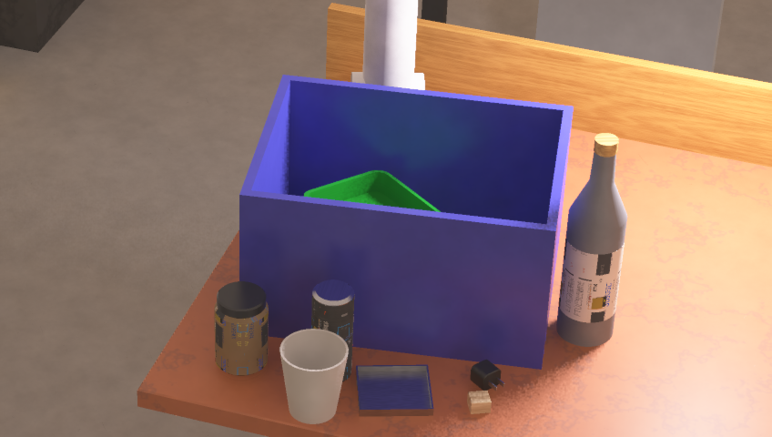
width of the jar at column 241, row 329: 0.07 metres
the jar at column 241, row 329 end-to-end length: 0.12 metres
camera depth of the charger at column 486, row 375: 2.73 metres
